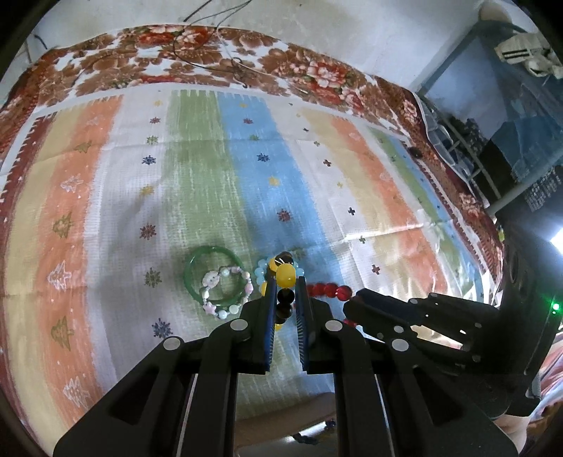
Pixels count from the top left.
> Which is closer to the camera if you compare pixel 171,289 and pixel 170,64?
pixel 171,289
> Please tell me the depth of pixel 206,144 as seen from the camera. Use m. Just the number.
0.327
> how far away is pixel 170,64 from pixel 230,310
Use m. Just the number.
0.650
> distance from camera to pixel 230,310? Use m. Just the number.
0.227
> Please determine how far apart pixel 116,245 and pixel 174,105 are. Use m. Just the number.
0.309
